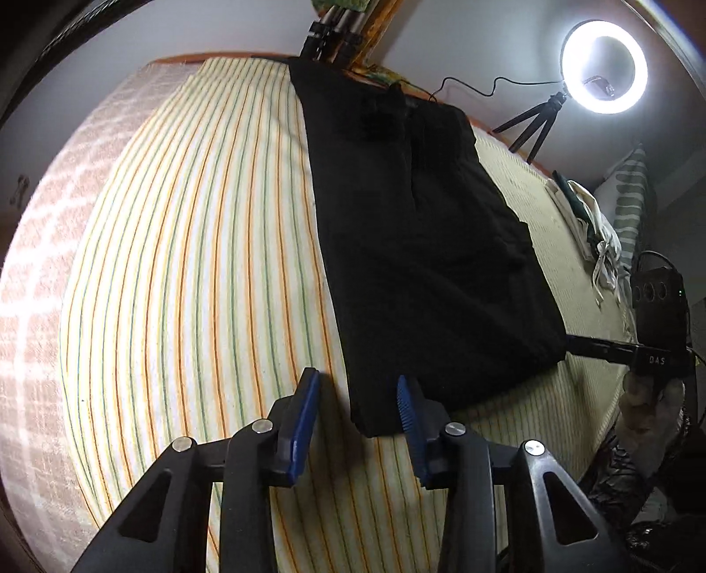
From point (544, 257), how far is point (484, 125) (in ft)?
1.234

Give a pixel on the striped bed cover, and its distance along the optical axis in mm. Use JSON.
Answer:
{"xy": [199, 264], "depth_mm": 126}

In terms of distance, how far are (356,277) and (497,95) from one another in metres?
0.564

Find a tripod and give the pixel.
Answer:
(602, 66)

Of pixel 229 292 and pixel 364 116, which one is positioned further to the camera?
pixel 364 116

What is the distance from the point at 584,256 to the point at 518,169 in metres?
0.213

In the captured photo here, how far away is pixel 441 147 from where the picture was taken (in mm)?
255

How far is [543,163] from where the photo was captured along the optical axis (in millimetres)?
566

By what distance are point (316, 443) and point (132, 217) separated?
164 mm

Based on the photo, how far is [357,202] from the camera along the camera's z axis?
17.2cm

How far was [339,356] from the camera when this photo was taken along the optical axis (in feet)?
0.453

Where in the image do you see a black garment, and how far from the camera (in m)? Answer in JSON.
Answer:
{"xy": [422, 247], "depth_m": 0.176}

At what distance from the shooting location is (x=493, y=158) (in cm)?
35.3

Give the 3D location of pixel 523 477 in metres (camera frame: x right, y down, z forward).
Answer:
(0.047, 0.049, 0.052)

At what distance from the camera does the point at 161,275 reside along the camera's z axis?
115 mm

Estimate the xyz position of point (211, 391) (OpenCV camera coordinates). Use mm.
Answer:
(-65, 42, 107)

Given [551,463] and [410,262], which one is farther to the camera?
[410,262]

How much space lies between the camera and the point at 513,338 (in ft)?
0.553

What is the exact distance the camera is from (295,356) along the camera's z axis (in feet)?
0.424

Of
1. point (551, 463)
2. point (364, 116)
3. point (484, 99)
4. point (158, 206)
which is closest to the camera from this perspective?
point (551, 463)
